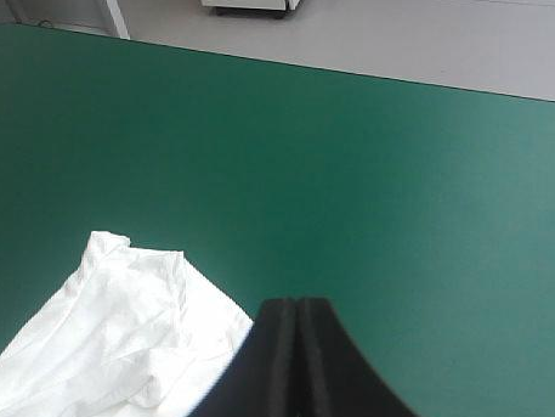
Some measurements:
The depth of point (111, 330) is 0.500 m.
From the lens, point (128, 11) is about 2.704 m away.
The picture puts point (520, 99) at a depth of 0.651 m.
With point (527, 55) set to zero depth, point (10, 15) sits at 0.531 m.
The distance from the camera to point (185, 285) comes out to 0.524 m.
Point (265, 111) appears at a camera distance of 0.705 m.
